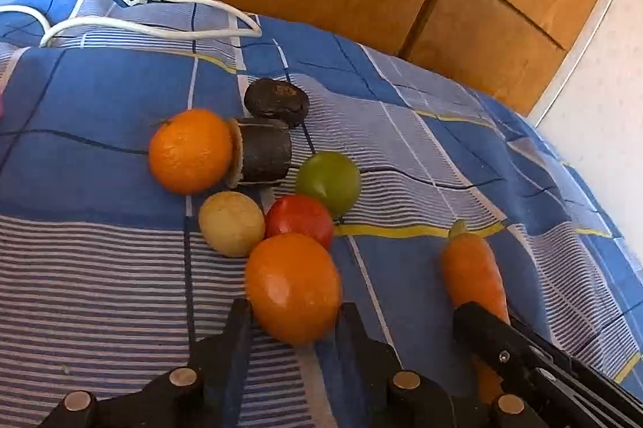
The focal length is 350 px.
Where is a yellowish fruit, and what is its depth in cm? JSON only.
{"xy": [230, 219], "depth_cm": 13.5}
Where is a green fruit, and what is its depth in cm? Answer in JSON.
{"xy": [328, 175], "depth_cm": 16.1}
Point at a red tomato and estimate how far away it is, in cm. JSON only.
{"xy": [294, 214], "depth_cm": 14.2}
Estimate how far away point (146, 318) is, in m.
0.11
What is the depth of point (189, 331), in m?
0.11
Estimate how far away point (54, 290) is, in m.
0.10
